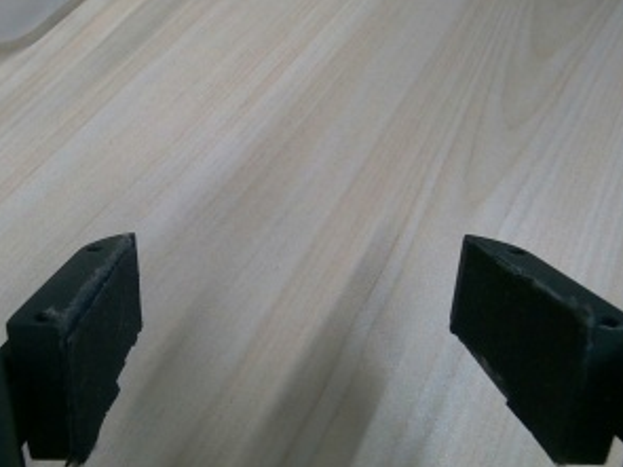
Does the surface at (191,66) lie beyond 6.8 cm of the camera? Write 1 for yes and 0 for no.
1
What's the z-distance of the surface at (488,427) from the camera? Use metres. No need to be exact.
0.13 m
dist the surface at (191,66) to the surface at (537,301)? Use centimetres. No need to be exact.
14 cm
